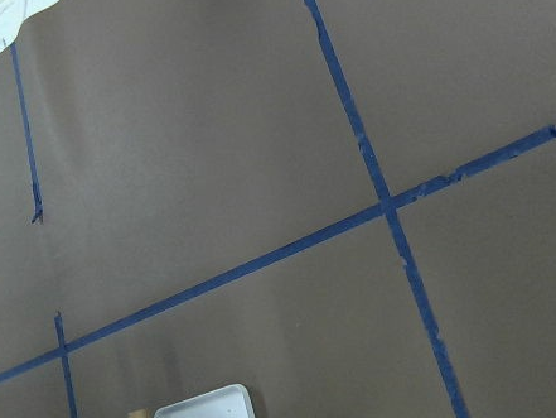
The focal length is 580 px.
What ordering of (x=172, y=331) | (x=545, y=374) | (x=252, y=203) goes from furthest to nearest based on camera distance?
(x=172, y=331) → (x=252, y=203) → (x=545, y=374)

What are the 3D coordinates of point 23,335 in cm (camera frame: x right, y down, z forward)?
(-29.6, 14.6, 68.7)

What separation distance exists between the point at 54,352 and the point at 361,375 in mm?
371

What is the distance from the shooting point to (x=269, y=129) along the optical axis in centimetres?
52.1

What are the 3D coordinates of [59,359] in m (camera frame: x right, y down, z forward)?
(-0.239, 0.165, 0.648)

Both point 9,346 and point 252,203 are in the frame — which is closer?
point 252,203

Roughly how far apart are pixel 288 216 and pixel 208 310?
0.391ft

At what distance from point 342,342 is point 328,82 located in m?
0.215

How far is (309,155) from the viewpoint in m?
0.496

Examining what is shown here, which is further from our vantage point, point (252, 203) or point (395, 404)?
point (252, 203)

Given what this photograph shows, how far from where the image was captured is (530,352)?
388 millimetres

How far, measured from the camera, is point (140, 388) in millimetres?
578

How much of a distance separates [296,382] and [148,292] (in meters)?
0.187

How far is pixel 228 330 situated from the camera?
0.526m

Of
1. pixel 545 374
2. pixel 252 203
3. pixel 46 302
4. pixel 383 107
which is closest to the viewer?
pixel 545 374

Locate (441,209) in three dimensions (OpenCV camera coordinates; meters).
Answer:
(0.121, 0.000, 0.429)

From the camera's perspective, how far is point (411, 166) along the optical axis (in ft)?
1.459

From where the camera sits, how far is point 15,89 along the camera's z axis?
2.434 ft

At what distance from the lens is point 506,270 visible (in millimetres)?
401

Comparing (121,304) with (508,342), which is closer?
(508,342)

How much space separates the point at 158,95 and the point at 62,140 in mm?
154

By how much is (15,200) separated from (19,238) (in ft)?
0.157

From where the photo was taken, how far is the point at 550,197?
0.389 m
